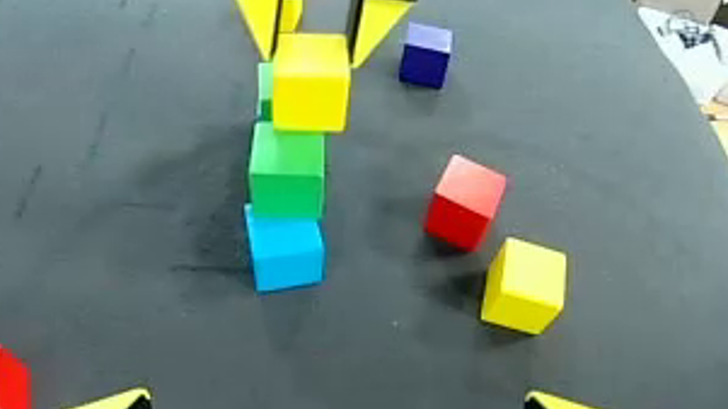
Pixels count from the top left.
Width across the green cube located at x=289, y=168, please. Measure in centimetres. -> Looks like 3.0 cm.
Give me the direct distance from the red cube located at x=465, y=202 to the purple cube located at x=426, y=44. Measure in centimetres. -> I get 12.7 cm.
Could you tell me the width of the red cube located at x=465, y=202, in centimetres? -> Best guess: 3.0 cm.
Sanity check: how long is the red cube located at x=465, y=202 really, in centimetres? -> I'd guess 4.3 cm.
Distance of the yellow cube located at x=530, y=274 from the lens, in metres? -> 0.214 m.
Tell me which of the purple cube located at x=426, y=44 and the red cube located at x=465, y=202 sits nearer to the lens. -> The red cube is closest.
